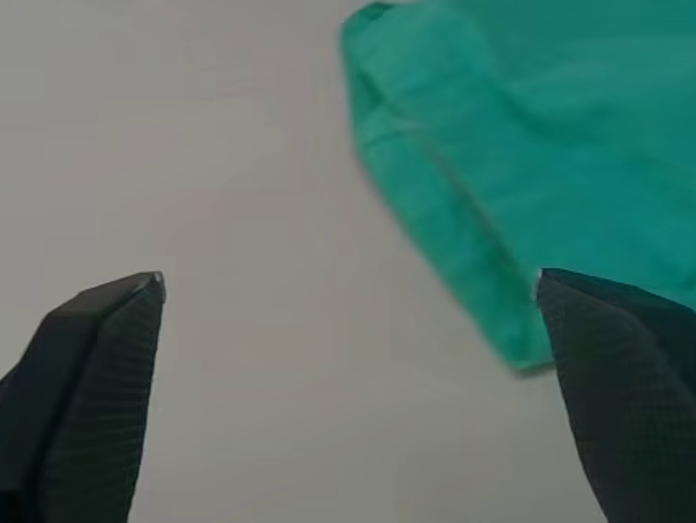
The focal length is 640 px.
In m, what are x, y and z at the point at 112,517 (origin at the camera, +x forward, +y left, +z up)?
(0.075, 0.028, -0.030)

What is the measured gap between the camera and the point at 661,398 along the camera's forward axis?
71mm

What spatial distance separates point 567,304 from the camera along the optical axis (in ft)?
0.31

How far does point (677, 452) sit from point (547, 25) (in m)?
0.23

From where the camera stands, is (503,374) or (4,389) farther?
(503,374)

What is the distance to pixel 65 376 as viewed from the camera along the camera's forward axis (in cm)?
6.6

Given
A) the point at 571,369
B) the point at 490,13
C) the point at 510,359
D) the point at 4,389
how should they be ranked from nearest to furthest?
1. the point at 4,389
2. the point at 571,369
3. the point at 510,359
4. the point at 490,13

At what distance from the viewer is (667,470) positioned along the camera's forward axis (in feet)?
0.23

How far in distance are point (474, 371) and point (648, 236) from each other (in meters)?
0.06

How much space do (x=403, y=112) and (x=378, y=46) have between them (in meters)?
0.05

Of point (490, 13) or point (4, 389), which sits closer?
point (4, 389)

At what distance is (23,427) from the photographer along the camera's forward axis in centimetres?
6.1

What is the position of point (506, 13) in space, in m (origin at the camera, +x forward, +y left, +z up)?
(0.262, -0.065, 0.102)

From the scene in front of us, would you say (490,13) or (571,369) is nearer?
(571,369)

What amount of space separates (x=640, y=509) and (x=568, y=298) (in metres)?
0.03

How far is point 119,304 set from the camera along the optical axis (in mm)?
81

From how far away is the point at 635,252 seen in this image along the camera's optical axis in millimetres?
180

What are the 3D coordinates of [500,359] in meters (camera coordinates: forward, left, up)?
(0.177, -0.041, -0.026)

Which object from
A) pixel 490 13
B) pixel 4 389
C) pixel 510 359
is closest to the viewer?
pixel 4 389

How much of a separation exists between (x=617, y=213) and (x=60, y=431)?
169mm

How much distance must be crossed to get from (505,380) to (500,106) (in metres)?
0.10

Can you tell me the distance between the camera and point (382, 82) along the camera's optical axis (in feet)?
0.84

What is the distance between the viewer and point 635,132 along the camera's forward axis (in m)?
0.21
